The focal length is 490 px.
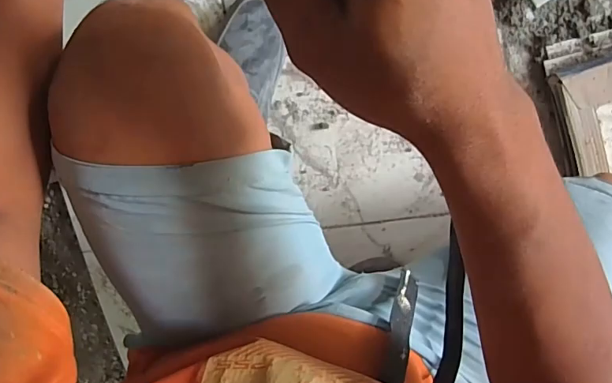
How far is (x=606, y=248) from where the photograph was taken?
0.491 metres

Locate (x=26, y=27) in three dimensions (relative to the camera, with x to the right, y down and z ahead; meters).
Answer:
(-0.191, -0.115, 0.282)

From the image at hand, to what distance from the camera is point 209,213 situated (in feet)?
1.017

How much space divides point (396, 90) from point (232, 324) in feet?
0.955

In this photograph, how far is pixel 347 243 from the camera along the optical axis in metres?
0.785

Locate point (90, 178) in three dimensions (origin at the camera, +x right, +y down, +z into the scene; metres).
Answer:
(-0.130, -0.008, 0.274)

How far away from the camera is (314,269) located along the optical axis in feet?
1.498

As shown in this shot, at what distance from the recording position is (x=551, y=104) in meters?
0.654

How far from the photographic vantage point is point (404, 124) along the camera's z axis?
0.603ft

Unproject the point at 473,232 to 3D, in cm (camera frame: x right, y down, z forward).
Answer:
(7.6, 1.8, 21.1)

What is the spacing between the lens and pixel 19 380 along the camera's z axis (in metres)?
0.213

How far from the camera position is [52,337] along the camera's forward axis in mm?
258

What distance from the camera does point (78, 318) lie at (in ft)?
3.300
